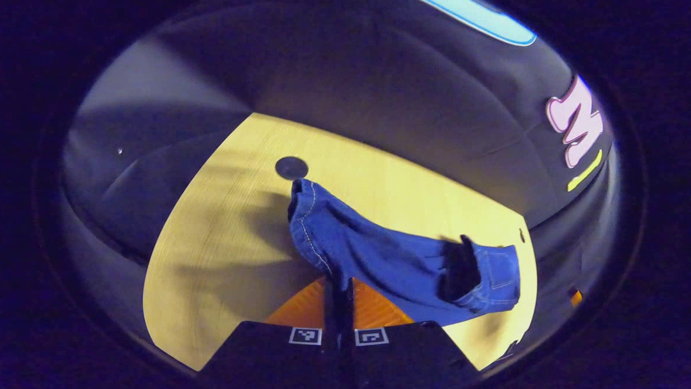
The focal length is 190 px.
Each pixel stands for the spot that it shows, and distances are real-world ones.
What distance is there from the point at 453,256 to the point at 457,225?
127mm

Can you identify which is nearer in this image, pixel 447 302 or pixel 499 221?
pixel 447 302

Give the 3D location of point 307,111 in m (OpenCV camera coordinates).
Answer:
(-0.073, -0.180, 0.323)

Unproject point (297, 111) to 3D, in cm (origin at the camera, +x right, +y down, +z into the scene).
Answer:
(-9.3, -18.5, 32.4)

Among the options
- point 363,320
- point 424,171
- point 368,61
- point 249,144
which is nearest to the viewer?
point 363,320

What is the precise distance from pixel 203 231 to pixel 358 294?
21.1cm

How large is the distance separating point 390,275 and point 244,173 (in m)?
0.275

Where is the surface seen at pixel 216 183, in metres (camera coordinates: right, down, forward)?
(-0.196, -0.020, 0.236)

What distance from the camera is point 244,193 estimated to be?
0.246 m

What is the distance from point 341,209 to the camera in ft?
0.746

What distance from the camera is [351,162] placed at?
36.3cm

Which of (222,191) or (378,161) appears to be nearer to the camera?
(222,191)

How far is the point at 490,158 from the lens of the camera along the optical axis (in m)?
0.324

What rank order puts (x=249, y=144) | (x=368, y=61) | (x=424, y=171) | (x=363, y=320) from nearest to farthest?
(x=363, y=320), (x=368, y=61), (x=249, y=144), (x=424, y=171)

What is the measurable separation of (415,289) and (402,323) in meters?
0.181

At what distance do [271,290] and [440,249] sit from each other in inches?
10.54

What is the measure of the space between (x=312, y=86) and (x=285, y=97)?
0.204ft

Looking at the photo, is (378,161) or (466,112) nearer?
(466,112)

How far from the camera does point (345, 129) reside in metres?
0.361

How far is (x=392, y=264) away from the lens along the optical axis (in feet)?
0.767

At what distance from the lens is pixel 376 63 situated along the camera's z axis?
0.191 metres

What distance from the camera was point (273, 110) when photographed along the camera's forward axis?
326 mm

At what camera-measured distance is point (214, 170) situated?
24.8 centimetres
